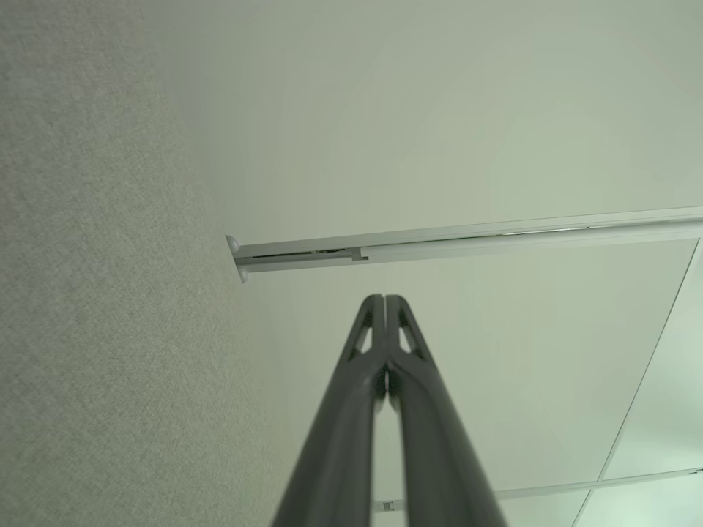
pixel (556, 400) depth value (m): 1.008
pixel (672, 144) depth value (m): 0.656
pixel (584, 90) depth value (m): 0.620
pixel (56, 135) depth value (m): 0.197
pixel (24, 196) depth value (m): 0.174
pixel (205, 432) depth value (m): 0.299
